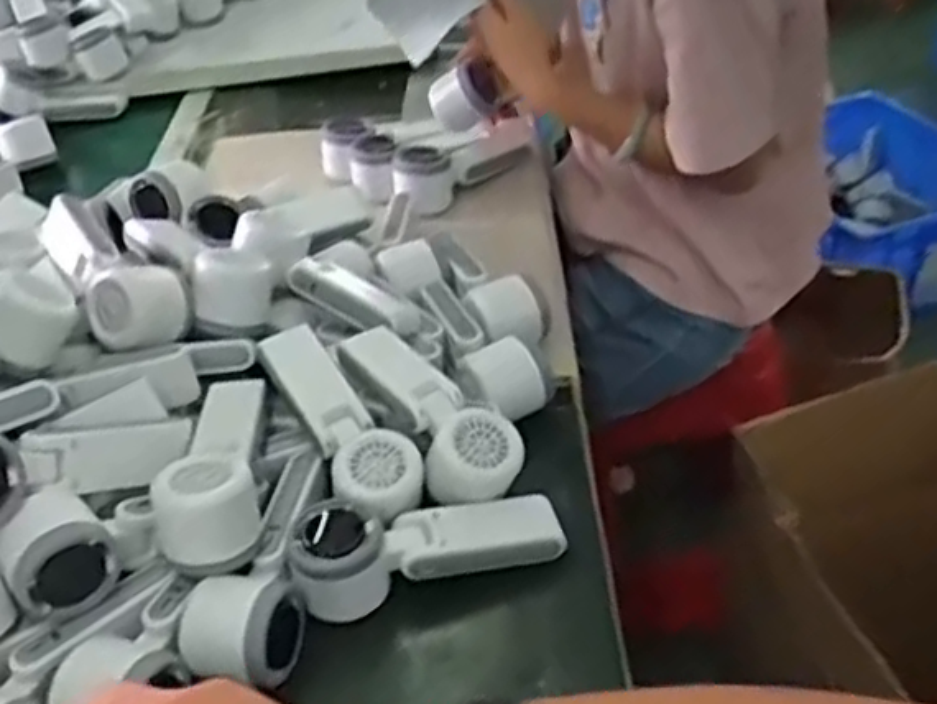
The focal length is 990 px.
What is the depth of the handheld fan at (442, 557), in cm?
62.2
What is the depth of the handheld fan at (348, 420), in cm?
67.4
